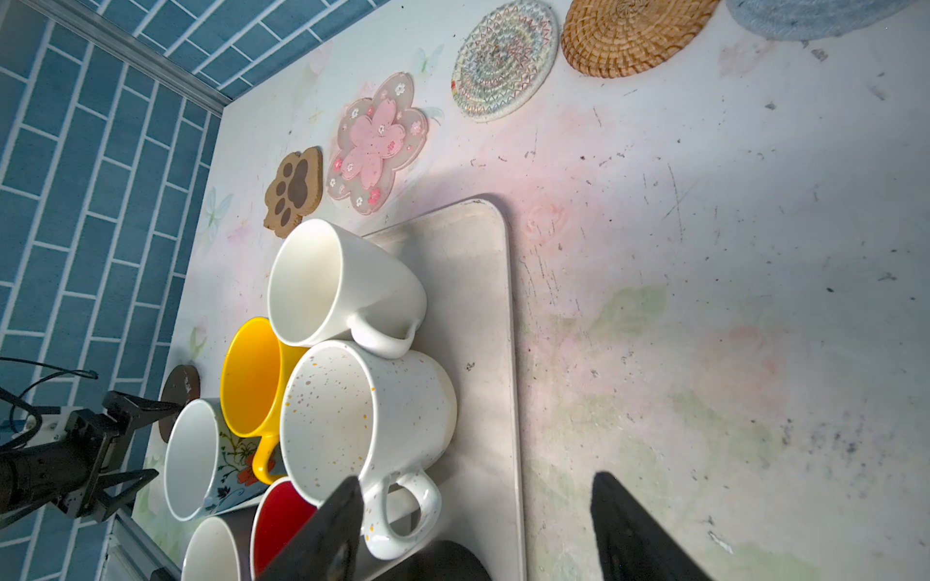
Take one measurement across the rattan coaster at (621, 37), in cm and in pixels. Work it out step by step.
Physical size ≈ 9.5 cm
Opposite edges: (562, 38), (691, 38)
Apparent size = 691 − 562 = 129 px
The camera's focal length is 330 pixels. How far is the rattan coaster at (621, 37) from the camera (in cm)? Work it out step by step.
Distance from the camera = focal length × physical size ÷ apparent size = 330 × 9.5 ÷ 129 = 24.3 cm
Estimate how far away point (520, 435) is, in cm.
23.3
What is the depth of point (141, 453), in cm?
58.7
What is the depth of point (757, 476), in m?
0.168
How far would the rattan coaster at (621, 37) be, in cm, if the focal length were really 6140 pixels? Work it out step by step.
Distance from the camera = focal length × physical size ÷ apparent size = 6140 × 9.5 ÷ 129 = 452.2 cm
